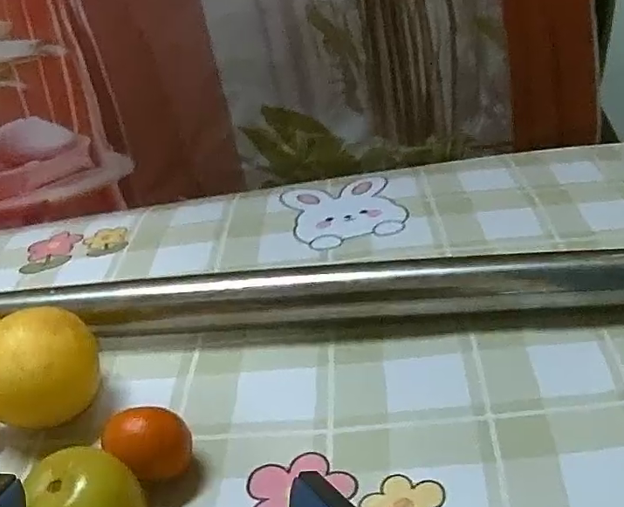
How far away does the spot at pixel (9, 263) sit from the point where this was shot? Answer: 421 mm
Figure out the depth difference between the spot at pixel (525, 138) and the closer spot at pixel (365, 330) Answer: 338 mm
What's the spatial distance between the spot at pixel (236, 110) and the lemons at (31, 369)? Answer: 429 mm
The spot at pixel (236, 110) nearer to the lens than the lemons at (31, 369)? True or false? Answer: false
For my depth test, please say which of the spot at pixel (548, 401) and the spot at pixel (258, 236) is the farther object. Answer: the spot at pixel (258, 236)
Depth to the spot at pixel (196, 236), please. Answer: 409 mm
